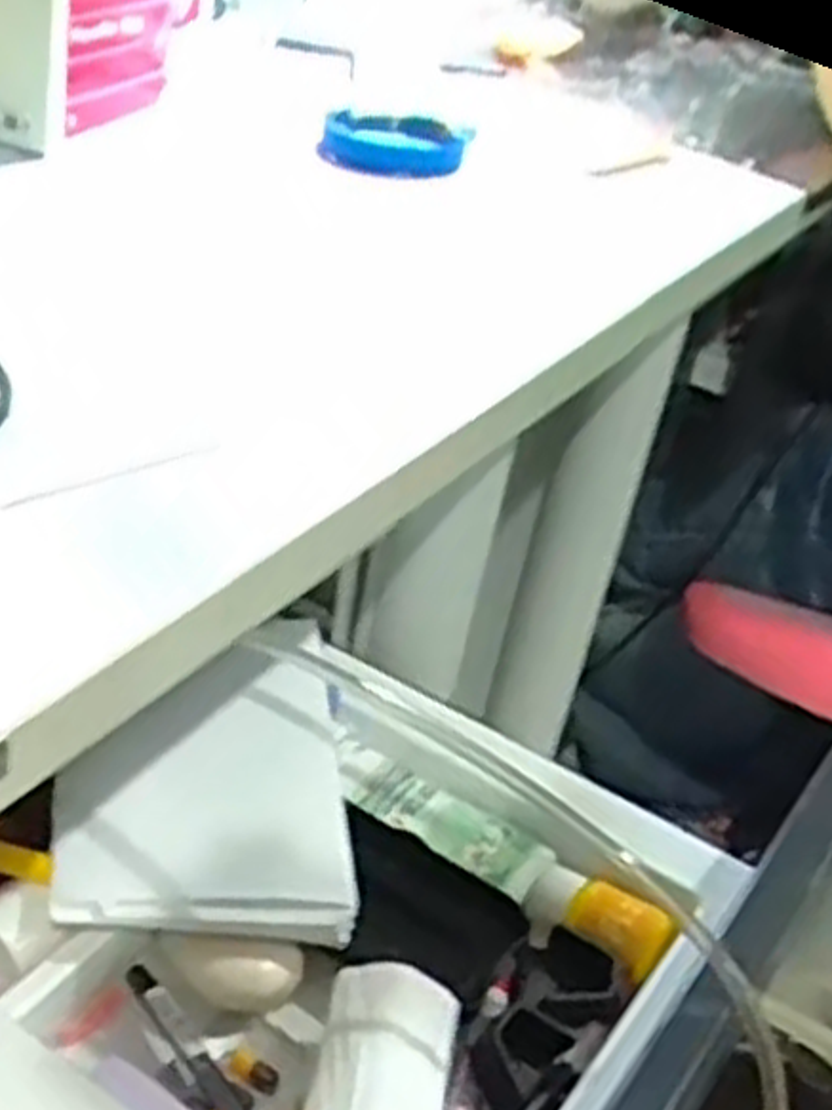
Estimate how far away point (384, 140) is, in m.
0.742
